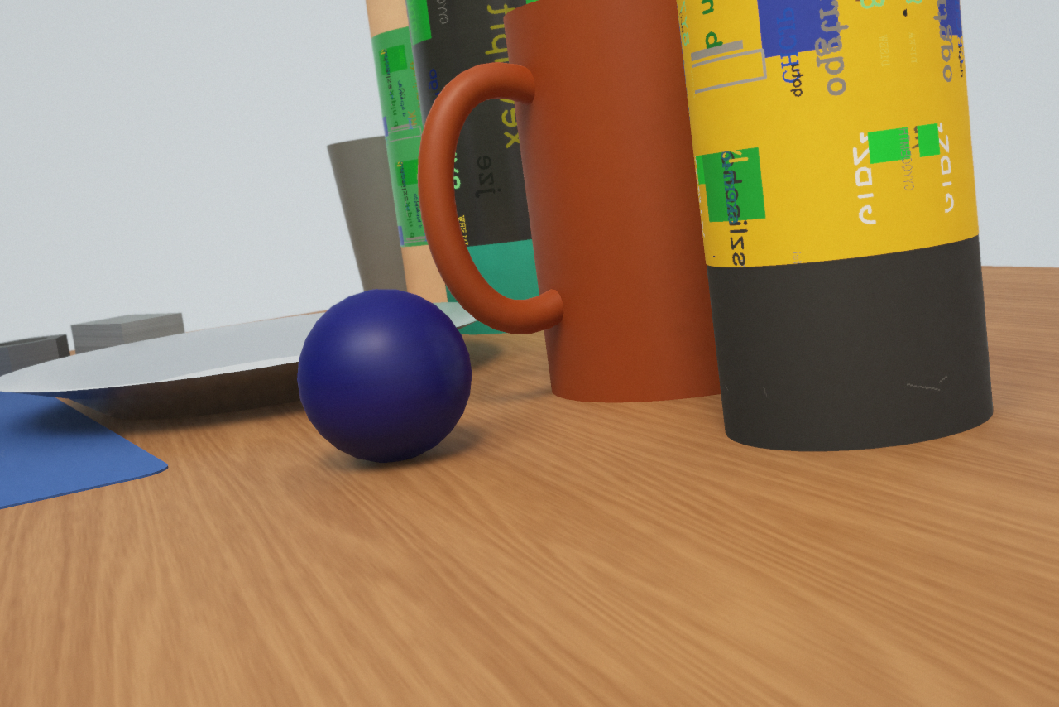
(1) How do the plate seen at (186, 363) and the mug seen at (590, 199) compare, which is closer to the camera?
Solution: the mug
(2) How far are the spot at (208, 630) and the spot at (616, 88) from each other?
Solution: 0.192 meters
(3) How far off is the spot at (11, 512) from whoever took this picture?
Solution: 0.310 meters
